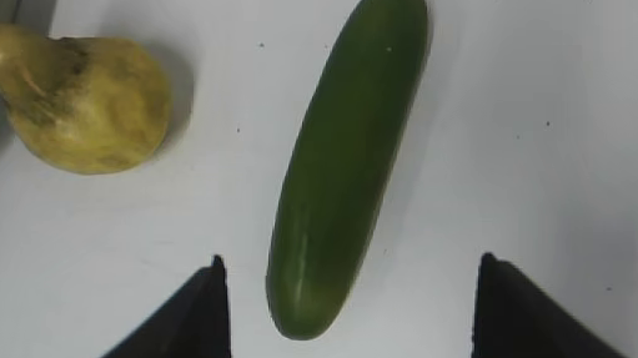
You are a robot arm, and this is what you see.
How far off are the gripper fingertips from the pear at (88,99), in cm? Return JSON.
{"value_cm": 20.7}

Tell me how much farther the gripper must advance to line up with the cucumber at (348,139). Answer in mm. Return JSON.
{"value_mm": 162}

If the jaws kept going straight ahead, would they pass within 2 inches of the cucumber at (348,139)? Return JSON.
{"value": true}

